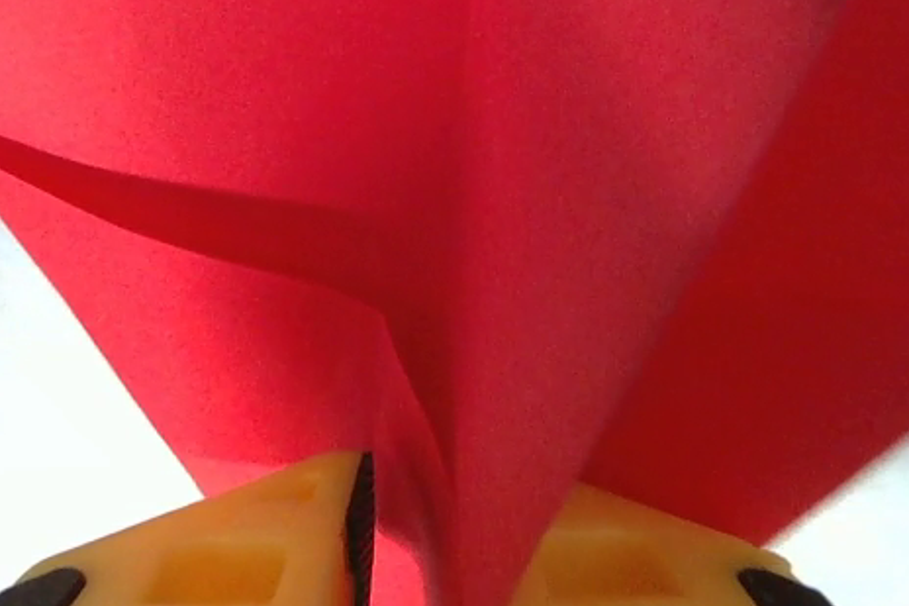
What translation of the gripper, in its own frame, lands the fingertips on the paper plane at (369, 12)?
0.005 m to the left, 0.054 m up and 0.013 m forward
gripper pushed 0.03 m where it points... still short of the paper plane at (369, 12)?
no
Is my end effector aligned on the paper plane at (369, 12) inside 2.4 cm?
no
